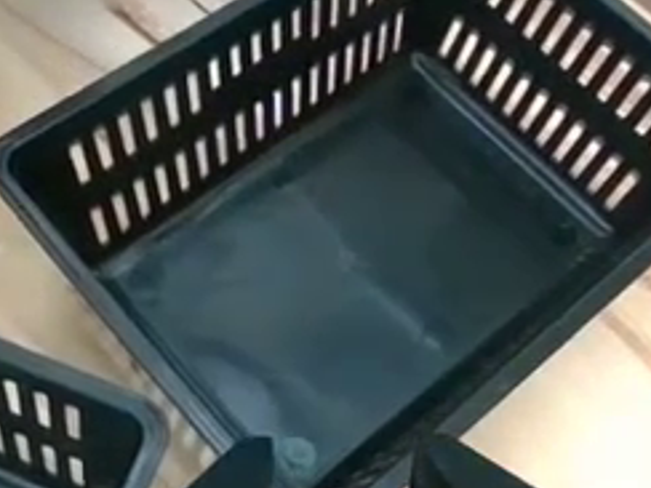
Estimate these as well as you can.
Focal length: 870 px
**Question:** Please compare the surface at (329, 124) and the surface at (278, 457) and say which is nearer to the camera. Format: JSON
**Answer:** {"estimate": "surface at (278, 457)"}

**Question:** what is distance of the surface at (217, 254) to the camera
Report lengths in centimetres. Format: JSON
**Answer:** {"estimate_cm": 25.5}

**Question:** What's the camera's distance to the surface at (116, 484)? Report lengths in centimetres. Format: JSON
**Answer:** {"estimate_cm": 19.8}

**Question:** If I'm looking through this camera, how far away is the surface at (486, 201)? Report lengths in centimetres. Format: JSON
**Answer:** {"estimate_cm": 27.7}

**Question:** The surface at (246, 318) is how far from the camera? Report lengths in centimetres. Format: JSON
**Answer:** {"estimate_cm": 24.7}

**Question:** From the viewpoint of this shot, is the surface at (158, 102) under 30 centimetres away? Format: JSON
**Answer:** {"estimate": true}

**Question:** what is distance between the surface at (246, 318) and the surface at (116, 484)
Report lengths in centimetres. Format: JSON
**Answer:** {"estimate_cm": 6.6}

